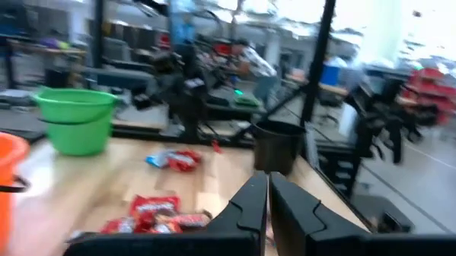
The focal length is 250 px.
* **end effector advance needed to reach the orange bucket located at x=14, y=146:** 17.3 cm
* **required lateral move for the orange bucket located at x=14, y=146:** left
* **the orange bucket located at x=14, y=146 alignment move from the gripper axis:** 28.7 cm left, then 5.3 cm down
